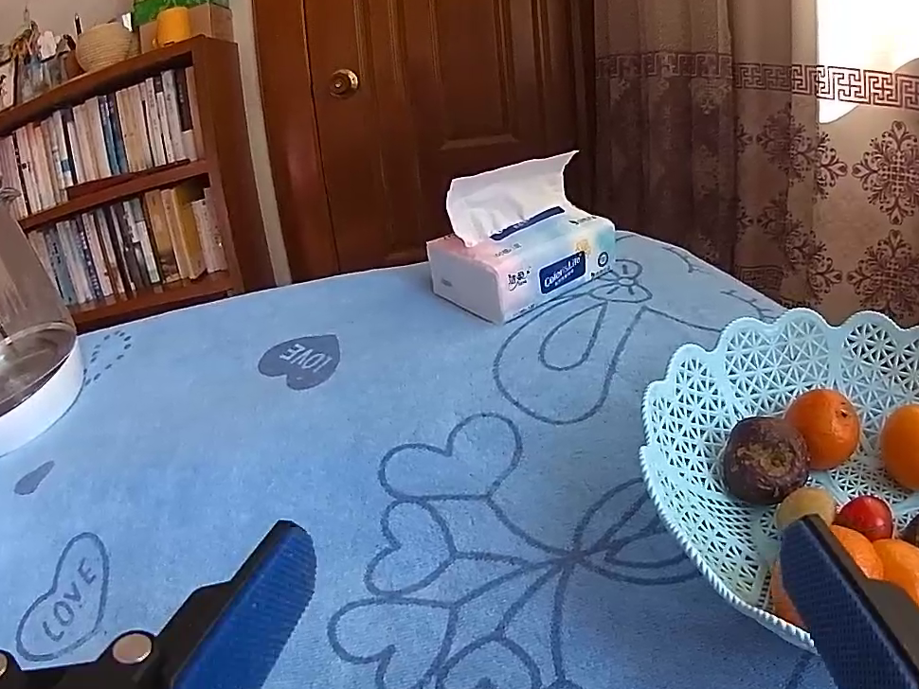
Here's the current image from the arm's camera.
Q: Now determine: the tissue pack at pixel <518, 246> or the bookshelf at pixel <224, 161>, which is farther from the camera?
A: The bookshelf.
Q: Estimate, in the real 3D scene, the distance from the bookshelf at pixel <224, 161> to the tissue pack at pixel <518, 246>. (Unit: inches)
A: 37.5 in.
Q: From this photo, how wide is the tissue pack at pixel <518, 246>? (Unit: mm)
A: 128 mm.
